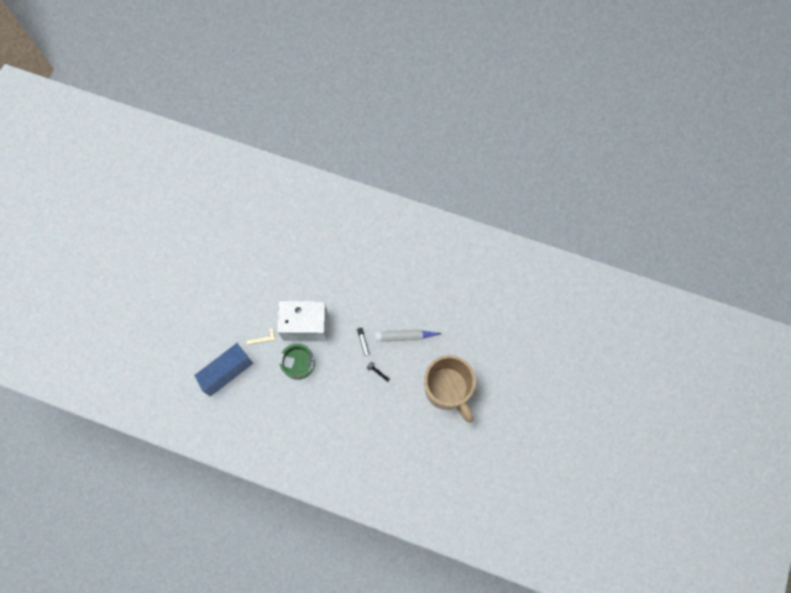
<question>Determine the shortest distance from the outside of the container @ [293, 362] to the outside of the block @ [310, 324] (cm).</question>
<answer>0.8 cm</answer>
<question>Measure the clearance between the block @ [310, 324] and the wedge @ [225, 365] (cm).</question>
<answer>5.5 cm</answer>
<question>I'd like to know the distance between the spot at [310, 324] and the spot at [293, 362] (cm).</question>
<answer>7.6 cm</answer>
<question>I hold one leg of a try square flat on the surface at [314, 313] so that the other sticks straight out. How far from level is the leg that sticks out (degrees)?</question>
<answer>90°</answer>
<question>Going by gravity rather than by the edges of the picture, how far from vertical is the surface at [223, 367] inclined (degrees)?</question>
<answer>44°</answer>
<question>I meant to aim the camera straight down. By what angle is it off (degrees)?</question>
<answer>17°</answer>
